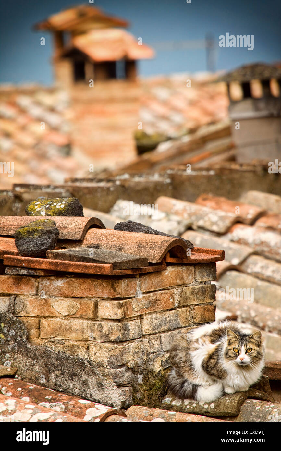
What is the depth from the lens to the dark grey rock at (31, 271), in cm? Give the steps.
Edge pixels: (4, 270), (57, 272)
Actual size parallel to the image plane ~ 33.3 cm
Size in pixels = sqrt((57 - 4)**2 + (272 - 270)**2) = 53 px
Focal length ~ 1070 px
Distance from the camera = focal length * actual size / size in pixels = 1070 * 33.3 / 53 = 672.3 cm
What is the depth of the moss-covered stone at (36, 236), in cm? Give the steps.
Edge pixels: (14, 235), (58, 235)
Actual size parallel to the image plane ~ 28.2 cm
Size in pixels = 58 - 14 = 44 px
Distance from the camera = focal length * actual size / size in pixels = 1070 * 28.2 / 44 = 685.8 cm
